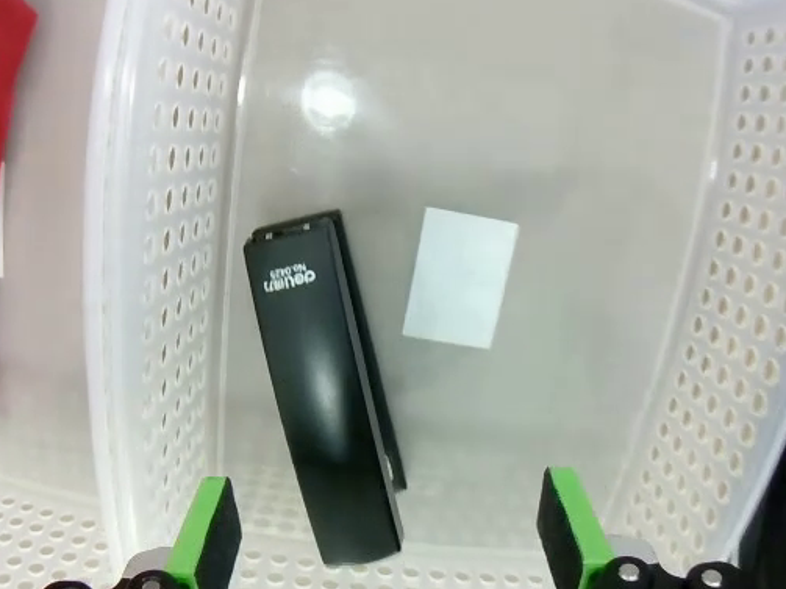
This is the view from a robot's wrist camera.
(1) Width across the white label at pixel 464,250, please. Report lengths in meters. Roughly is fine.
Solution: Around 0.04 m.
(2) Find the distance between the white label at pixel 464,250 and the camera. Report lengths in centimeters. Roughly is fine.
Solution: Around 21 cm.
